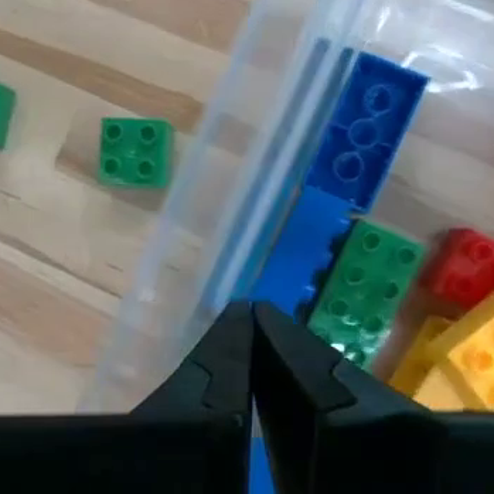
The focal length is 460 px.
how long is the small blue block at (382, 92)
Answer: ~6.2 centimeters
For a two-finger grasp, how wide is the small blue block at (382, 92)?
Answer: ~3.0 centimeters
